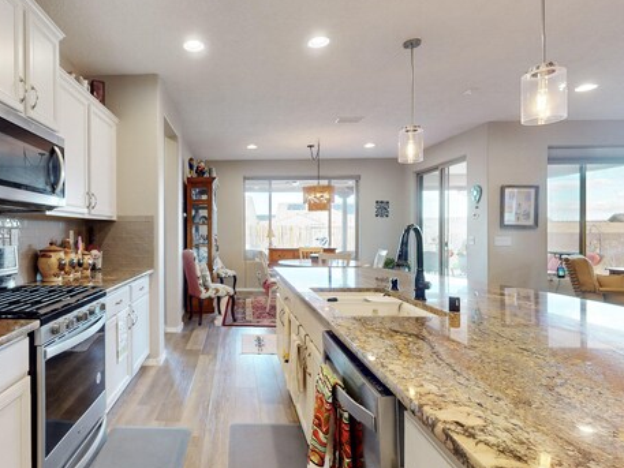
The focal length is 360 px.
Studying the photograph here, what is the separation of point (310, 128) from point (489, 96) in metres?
2.22

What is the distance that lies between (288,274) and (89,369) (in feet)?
4.66

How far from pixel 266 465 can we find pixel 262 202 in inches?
229

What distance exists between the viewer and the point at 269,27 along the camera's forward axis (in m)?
2.48

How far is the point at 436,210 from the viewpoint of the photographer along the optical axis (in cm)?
651

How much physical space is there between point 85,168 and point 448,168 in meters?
5.36

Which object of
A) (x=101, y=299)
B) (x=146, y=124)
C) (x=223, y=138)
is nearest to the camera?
(x=101, y=299)

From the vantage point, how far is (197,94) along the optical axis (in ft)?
12.0

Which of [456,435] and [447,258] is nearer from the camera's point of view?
[456,435]

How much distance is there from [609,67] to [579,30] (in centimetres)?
96

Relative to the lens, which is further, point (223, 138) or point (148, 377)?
point (223, 138)

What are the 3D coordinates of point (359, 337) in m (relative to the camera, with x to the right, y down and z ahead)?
(0.14, 0.31, 1.10)

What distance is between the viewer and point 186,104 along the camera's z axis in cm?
393

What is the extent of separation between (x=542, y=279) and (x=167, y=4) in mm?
5296

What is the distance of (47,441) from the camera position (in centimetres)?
141

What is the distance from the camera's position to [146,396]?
2583 millimetres

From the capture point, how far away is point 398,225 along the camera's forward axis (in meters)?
7.38

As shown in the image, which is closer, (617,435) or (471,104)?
(617,435)

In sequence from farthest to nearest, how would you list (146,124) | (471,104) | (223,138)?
(223,138) > (471,104) > (146,124)

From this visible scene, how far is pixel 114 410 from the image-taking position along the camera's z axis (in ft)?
7.81

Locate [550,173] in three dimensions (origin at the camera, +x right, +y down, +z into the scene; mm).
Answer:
(3571, -907, 5546)

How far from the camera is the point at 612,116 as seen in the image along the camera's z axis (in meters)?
4.76

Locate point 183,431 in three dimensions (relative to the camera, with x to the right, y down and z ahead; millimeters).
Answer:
(-785, 1202, 2163)
